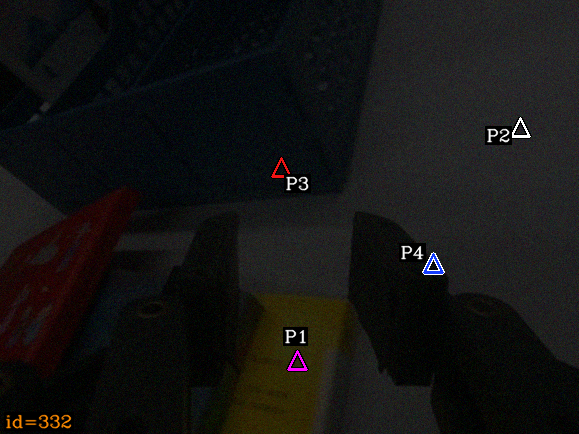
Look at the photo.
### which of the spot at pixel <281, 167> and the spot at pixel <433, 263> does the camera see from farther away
spot at pixel <281, 167>

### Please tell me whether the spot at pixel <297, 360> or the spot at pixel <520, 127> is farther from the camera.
spot at pixel <520, 127>

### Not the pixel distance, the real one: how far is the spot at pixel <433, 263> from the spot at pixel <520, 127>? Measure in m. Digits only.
0.156

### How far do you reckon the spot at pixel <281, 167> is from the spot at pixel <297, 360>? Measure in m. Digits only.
0.101

